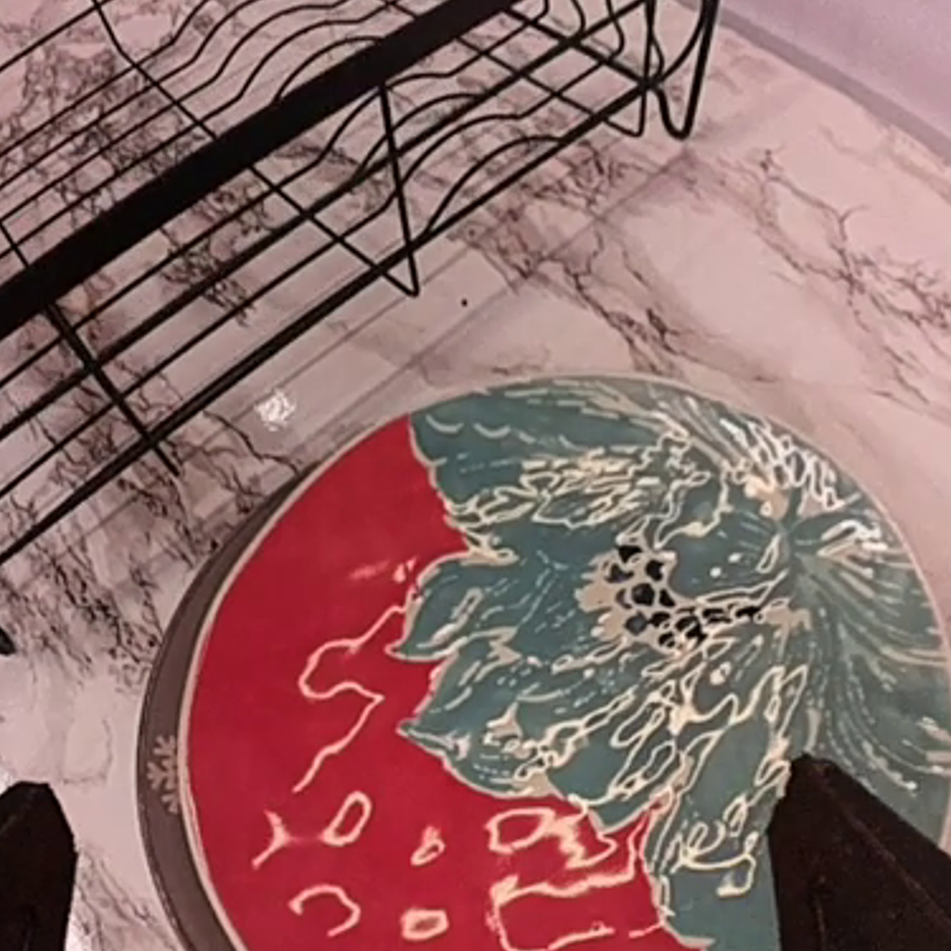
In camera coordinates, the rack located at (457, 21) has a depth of 241 mm.
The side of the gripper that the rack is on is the right.
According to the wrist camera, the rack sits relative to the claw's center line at 78 mm up.
